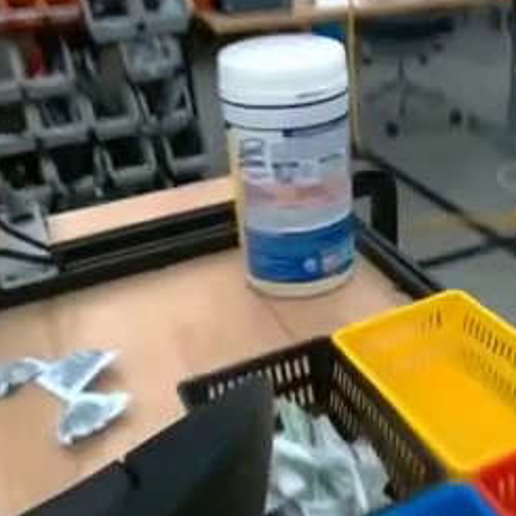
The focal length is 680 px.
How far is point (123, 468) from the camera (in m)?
0.07
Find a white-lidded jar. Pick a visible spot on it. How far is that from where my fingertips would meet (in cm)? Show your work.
Where the fingertips would meet: pixel (412, 401), depth ~ 10.9 cm
White-lidded jar: pixel (293, 163), depth ~ 56.8 cm
Ahead = object depth - fingertip depth = 56.8 - 10.9 = 45.9 cm
Right of the fingertips ~ -5.5 cm
Down from the fingertips ~ -12.1 cm
Straight-line distance = sqrt(ahead**2 + right**2 + down**2) = sqrt(45.9**2 + (-5.5)**2 + (-12.1)**2) = 47.8 cm
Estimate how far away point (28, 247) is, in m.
0.71
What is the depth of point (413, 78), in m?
4.44
